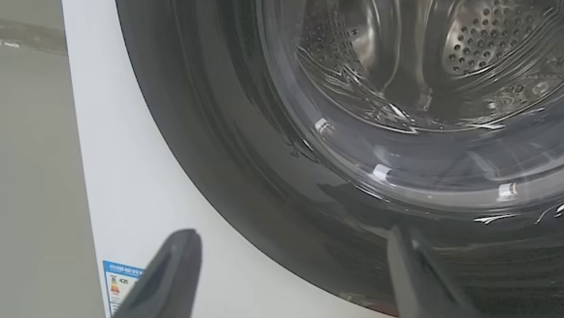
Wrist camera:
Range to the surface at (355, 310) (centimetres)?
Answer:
Approximately 54.4 centimeters
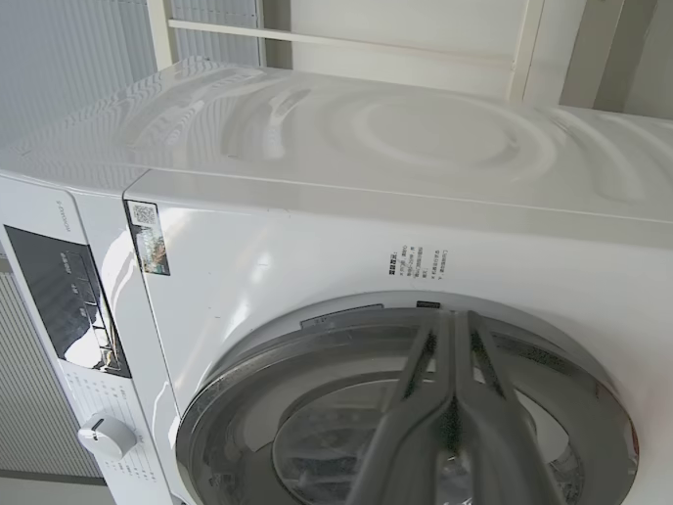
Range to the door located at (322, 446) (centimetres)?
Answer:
Approximately 57.0 centimeters
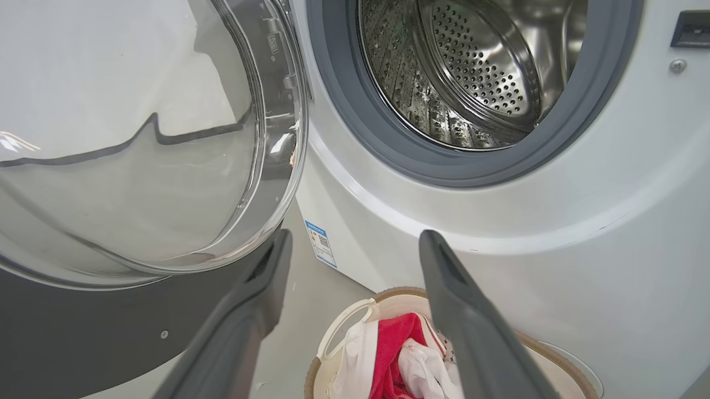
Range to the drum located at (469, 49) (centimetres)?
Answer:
Approximately 64.0 centimeters
